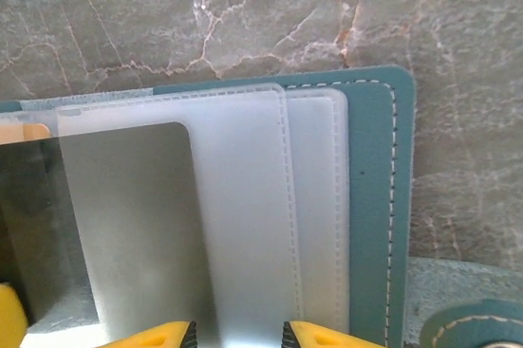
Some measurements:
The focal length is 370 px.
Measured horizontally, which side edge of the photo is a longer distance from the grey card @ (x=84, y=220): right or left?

right

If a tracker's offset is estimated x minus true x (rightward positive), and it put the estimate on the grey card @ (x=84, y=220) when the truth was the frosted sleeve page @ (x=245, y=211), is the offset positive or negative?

negative

